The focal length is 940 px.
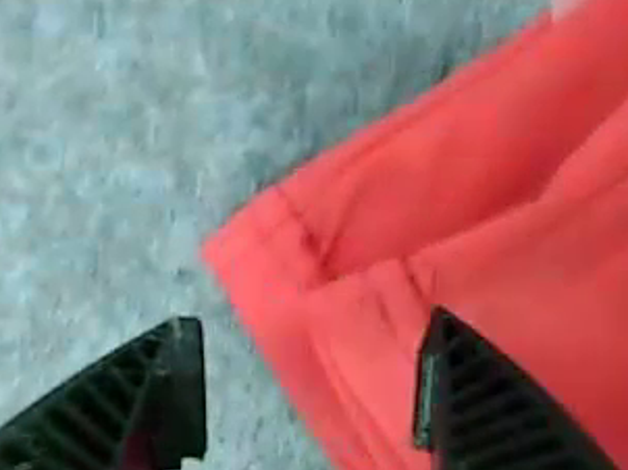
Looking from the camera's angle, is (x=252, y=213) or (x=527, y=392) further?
(x=252, y=213)

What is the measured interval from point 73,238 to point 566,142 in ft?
0.266

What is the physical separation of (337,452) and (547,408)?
6.4 cm

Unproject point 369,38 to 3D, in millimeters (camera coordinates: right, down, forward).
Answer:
(9, -32, 152)

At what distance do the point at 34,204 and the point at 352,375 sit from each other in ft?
0.195

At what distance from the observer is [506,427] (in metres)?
0.105

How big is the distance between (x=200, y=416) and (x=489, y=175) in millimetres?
61

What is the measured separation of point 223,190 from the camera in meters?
0.156

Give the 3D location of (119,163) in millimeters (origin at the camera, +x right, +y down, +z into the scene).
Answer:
(-32, -12, 153)

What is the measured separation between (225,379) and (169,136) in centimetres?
4.4

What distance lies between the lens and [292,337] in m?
0.158

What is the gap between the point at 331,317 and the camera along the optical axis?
0.503 ft

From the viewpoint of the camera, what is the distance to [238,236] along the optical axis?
155 mm

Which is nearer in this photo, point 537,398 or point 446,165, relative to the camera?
point 537,398

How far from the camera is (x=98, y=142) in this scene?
0.152 m

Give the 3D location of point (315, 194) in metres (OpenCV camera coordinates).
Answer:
(0.000, -0.007, 0.153)

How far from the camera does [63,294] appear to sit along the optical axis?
158mm

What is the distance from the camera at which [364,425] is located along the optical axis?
0.160 meters

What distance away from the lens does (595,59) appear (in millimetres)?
151

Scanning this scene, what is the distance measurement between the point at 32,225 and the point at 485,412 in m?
0.083
